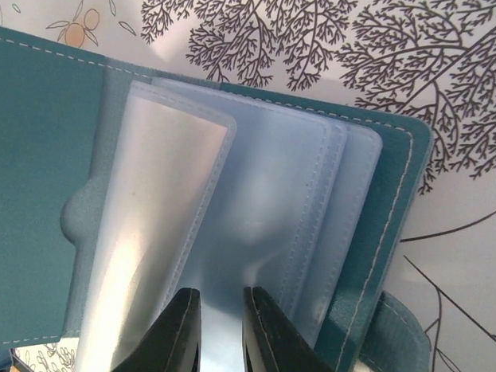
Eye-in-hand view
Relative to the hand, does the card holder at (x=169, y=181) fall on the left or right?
left

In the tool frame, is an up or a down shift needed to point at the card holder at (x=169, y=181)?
up

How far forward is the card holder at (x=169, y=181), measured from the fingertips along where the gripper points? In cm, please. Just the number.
2.0

